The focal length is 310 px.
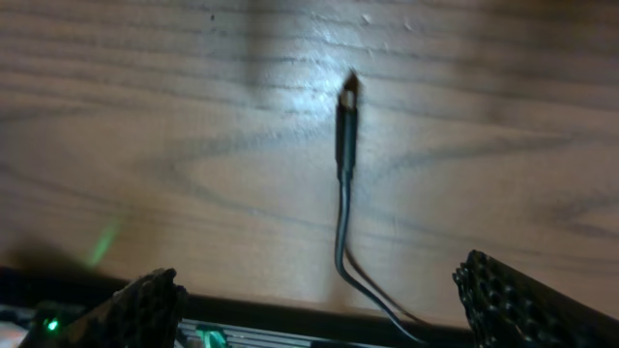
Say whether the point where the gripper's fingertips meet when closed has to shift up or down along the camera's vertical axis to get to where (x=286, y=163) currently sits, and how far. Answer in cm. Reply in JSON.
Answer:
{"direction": "up", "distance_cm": 3.9}

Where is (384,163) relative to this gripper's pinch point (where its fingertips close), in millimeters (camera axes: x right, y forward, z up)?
(34, 43, 39)

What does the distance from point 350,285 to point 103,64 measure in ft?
0.642

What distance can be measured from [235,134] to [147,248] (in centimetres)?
14.2

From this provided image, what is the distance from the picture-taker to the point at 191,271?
24.4 centimetres

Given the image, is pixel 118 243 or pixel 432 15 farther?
pixel 118 243

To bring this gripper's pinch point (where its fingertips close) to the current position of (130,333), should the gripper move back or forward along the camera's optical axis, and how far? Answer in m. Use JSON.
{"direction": "back", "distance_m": 0.024}

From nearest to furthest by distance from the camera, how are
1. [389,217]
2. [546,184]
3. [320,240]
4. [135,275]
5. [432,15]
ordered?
[432,15], [546,184], [389,217], [320,240], [135,275]

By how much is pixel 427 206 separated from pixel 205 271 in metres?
0.173

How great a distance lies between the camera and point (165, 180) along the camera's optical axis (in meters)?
0.166

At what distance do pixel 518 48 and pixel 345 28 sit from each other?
5.4 centimetres

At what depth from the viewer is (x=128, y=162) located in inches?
6.32

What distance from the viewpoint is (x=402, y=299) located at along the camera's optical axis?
0.751 ft

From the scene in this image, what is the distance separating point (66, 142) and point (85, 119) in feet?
0.083

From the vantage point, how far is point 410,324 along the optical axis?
0.259 m

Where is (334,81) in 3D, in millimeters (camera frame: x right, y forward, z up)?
(10, 113, 33)

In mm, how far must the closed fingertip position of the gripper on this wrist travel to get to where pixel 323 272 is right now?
125

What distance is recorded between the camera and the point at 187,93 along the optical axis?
12.5cm

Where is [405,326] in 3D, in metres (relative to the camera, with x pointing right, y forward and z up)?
(0.083, 0.262, -0.129)

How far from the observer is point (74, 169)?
171mm

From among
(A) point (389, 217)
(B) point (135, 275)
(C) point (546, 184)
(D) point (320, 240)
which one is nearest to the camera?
(C) point (546, 184)

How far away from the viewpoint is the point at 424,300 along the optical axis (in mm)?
226

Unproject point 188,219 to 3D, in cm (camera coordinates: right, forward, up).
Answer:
(-7.2, 19.2, -2.9)

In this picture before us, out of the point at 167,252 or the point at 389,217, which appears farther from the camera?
the point at 167,252

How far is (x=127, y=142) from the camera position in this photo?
15.0 cm

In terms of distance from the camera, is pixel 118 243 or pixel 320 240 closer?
pixel 320 240

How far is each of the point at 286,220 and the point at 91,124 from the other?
0.107m
